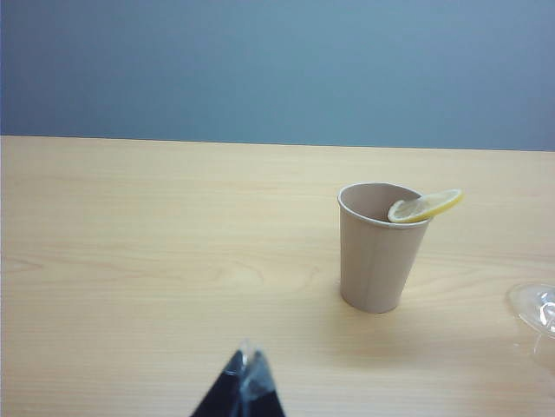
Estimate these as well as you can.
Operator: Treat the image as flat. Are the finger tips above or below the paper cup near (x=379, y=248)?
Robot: below
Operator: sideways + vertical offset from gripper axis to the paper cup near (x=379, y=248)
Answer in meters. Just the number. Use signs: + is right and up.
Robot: [0.079, -0.090]
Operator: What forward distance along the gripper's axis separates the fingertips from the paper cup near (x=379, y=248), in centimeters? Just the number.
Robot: 18.1
